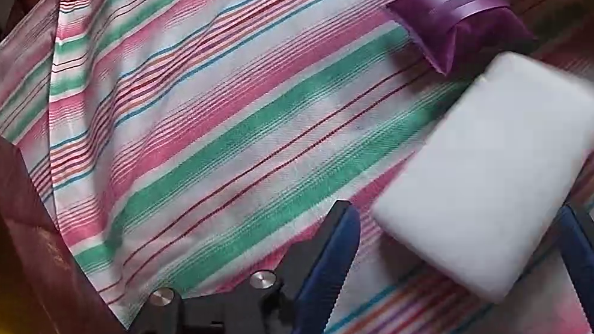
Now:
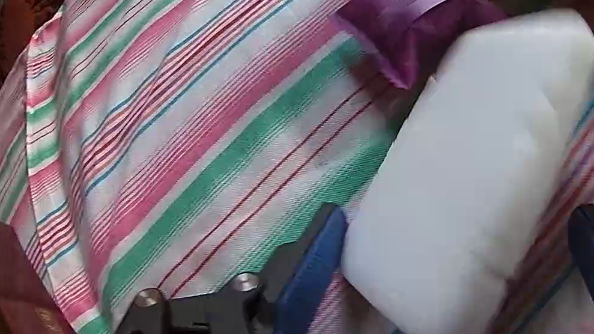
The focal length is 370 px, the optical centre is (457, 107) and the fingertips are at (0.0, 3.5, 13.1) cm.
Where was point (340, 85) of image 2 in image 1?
[381, 66]
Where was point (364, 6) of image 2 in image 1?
[415, 4]
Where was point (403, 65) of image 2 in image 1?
[443, 56]
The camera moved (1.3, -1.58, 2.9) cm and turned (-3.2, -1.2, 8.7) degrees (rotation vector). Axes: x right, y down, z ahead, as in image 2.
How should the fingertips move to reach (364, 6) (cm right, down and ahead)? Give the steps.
In image 1: (415, 4)
Lens distortion: small
With the camera's turn undone = (415, 4) rotated by (3.2, 1.2, -8.7) degrees = (405, -11)
Disparity in x = 405 - 364 = 41 px
Pixels from centre = 405 - 457 = -52 px
Depth = (focal length * move right - pixels from centre * move ahead) / disparity = (370 * 1.3 - (-52) * 2.9) / 41 = (481 - (-150.8)) / 41 = 631.8 / 41 = 15.4 cm
Right of the camera ≈ -4.0 cm
Down from the camera ≈ -4.4 cm
Offset = (right, down, depth) - fingertips = (-4.0, -4.4, 15.4) - (0.0, 3.5, 13.1) = (-4.0, -7.9, 2.3) cm
Between the fingers? no
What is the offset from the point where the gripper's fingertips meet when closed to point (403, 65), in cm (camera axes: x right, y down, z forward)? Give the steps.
In image 1: (443, 56)
Lens distortion: small
With the camera's turn undone = (443, 56) rotated by (3.2, 1.2, -8.7) degrees = (441, 37)
Disparity in x = 441 - 403 = 38 px
Pixels from centre = 441 - 457 = -16 px
Depth = (focal length * move right - pixels from centre * move ahead) / disparity = (370 * 1.3 - (-16) * 2.9) / 38 = (481 - (-46.4)) / 38 = 527.4 / 38 = 13.9 cm
Right of the camera = (x - centre x) * depth / focal length = (403 - 457) * 13.9 / 370 = -2.0 cm
Down from the camera = (y - centre y) * depth / focal length = (65 - 107) * 13.9 / 370 = -1.6 cm
Offset = (right, down, depth) - fingertips = (-2.0, -1.6, 13.9) - (0.0, 3.5, 13.1) = (-2.0, -5.1, 0.8) cm
Between the fingers? no
